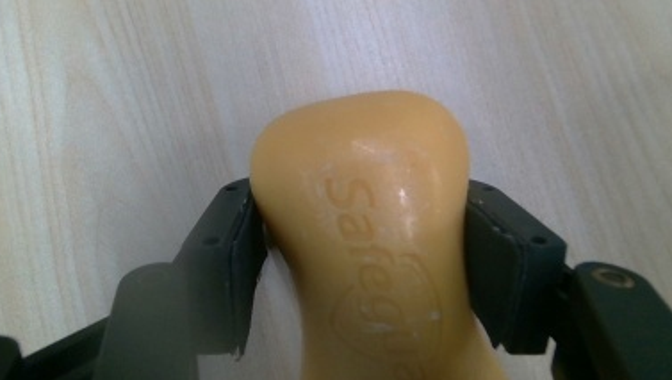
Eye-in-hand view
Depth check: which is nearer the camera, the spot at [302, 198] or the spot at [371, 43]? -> the spot at [302, 198]
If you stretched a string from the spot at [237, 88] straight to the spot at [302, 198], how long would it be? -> ~2.0 inches
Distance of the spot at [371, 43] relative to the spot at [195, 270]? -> ~3.1 inches
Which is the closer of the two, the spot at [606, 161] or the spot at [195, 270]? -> the spot at [195, 270]
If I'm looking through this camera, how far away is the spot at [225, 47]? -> ~4.3 inches
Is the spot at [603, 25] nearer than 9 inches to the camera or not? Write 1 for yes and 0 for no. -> 1
